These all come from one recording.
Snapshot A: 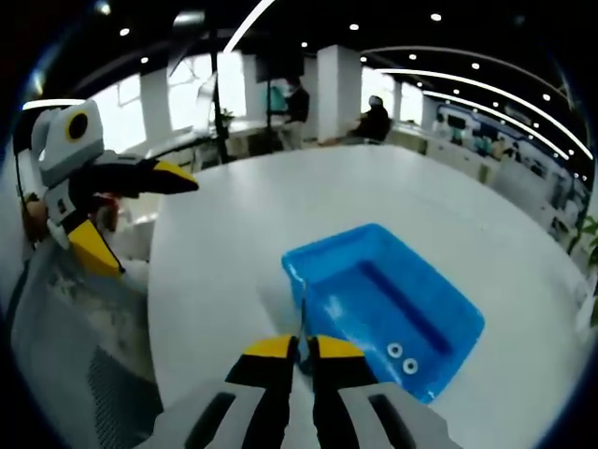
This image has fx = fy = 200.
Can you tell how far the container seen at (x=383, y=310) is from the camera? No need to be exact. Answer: Maybe 185 mm.
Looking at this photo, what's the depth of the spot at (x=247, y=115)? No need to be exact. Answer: The spot at (x=247, y=115) sits about 3157 mm away.
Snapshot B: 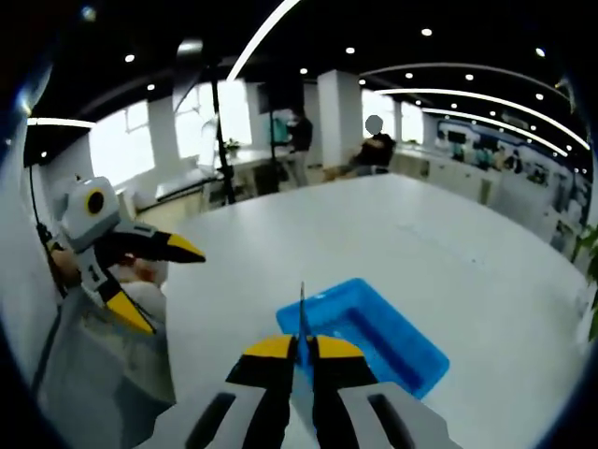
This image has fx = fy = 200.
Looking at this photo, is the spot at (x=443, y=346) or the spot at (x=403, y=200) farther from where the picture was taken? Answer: I think the spot at (x=403, y=200).
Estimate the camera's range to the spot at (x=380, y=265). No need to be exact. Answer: It's about 353 mm away.
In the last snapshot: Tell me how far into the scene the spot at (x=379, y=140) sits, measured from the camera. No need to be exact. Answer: The spot at (x=379, y=140) sits about 1964 mm away.
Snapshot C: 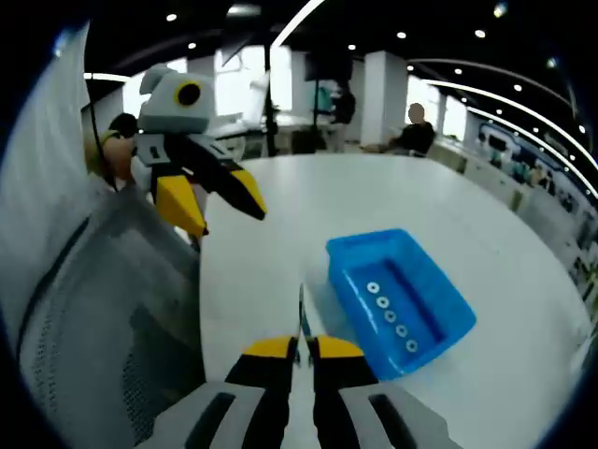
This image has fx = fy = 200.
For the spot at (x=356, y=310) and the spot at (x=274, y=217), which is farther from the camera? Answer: The more distant is the spot at (x=274, y=217).
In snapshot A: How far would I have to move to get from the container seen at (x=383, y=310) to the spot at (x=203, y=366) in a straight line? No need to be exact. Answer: About 186 mm, straight-line.
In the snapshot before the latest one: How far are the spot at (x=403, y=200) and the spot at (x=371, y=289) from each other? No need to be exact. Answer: About 568 mm apart.
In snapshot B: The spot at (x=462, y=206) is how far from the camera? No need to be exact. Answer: That's 615 mm.
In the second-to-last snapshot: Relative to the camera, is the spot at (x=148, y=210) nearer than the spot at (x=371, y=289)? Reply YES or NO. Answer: NO
